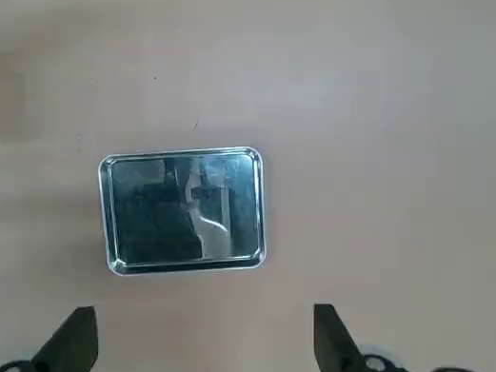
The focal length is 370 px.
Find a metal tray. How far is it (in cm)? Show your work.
Pixel: (184, 210)
Endpoints: (103, 216), (262, 206)
Apparent size = sqrt((262 - 103)^2 + (216 - 206)^2) = 159 px
Physical size ≈ 26.6 cm
Distance from the camera = focal length * physical size / apparent size = 370 * 26.6 / 159 = 61.9 cm
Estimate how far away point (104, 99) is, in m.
0.598
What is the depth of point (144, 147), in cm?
60.9
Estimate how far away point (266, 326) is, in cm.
65.2
